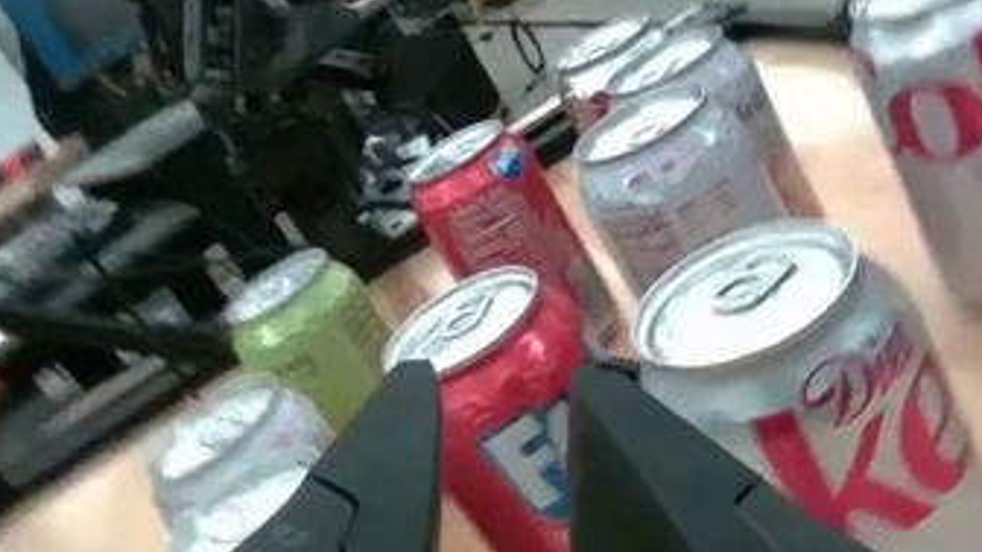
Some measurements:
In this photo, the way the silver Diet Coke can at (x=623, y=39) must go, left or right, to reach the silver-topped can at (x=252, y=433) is left.
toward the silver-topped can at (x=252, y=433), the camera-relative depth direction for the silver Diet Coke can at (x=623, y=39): closer
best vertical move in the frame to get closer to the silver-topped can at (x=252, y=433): down
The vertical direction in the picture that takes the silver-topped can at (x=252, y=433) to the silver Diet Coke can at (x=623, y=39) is up.
